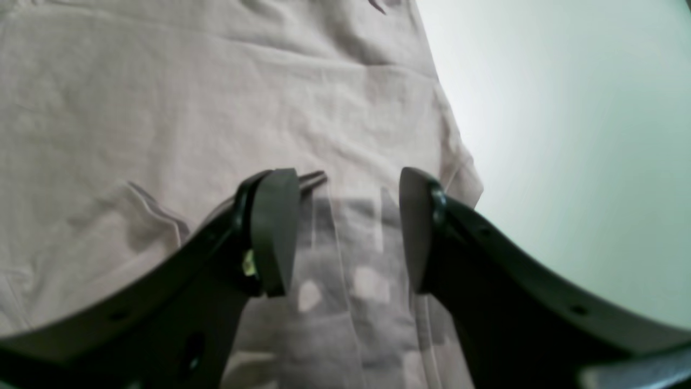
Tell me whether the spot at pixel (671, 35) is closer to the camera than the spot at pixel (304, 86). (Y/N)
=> N.
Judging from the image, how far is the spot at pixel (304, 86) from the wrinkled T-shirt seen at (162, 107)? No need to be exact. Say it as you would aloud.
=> Eight centimetres.
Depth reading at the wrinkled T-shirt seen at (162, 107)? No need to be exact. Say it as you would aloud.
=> Seventeen centimetres.
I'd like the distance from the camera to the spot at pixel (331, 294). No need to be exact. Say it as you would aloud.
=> Seventeen centimetres.
